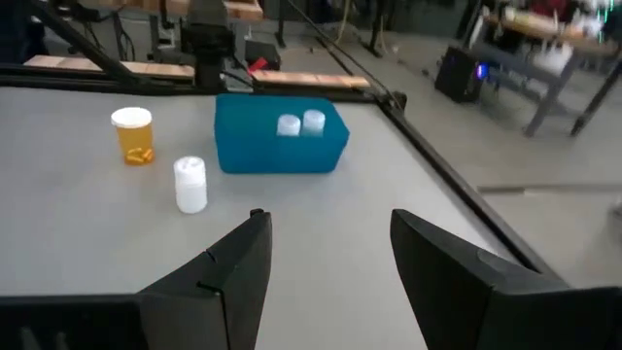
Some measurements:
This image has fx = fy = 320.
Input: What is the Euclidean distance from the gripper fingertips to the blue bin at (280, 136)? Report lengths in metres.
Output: About 0.333 metres straight-line.
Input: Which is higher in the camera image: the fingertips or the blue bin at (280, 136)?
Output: The blue bin at (280, 136) is higher in the camera image.
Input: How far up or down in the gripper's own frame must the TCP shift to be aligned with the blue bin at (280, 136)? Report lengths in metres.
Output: You'd move 0.045 metres down.
